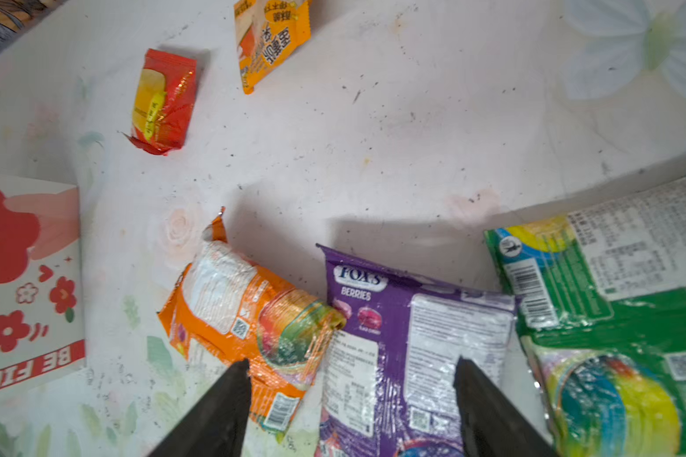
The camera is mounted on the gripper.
Operator: To help a person at the camera spot the yellow-orange packet near (274, 19), should I tell them it's right or left of the small red packet near (162, 102)?
Robot: Right.
Operator: Scanning sideways across the image, starting from which edge, right or left, would the white paper bag near (4, 293) turn up later?
Robot: Right.
Operator: To slide the small red packet near (162, 102) toward the green packet near (646, 293), which way do I push it, right or left, from the camera's view?
Robot: Right.
Operator: If the picture were rotated 270 degrees clockwise, would the yellow-orange packet near (274, 19) appear below or above the green packet near (646, 293)?
Robot: Below.
